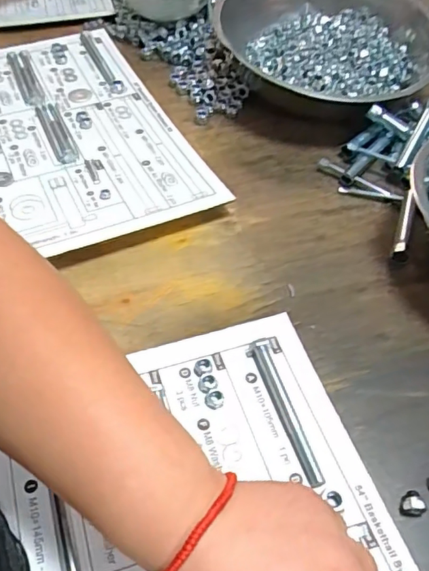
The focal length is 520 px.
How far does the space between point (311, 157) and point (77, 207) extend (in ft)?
0.826

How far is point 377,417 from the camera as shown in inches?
15.14

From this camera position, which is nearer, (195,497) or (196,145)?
(195,497)

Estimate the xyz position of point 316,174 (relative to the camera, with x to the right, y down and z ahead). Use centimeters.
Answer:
(10.4, -11.3, 55.0)

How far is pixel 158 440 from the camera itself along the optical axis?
0.249 metres

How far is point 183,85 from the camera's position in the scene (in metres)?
0.646

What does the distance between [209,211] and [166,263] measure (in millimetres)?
72

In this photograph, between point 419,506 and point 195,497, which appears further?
point 419,506

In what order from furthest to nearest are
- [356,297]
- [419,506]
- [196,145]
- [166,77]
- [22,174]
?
[166,77]
[196,145]
[22,174]
[356,297]
[419,506]

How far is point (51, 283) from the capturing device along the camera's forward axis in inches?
11.24

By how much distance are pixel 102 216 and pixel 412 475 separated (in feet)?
1.086

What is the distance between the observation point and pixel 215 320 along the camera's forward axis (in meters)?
0.430

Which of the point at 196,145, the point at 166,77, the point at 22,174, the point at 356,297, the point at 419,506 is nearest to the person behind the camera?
the point at 419,506

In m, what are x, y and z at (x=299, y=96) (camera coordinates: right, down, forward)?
(0.087, -0.196, 0.559)

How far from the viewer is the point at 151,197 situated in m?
0.501

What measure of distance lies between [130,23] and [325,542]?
2.273 ft

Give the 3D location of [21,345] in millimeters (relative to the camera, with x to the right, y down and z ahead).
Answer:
(-94, 30, 248)

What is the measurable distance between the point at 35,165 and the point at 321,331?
13.30 inches

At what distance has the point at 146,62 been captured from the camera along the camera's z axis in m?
0.687

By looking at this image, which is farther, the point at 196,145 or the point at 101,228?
the point at 196,145

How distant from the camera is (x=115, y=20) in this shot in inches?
29.11

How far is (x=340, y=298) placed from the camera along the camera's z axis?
1.485 ft

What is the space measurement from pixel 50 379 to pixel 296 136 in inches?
17.02
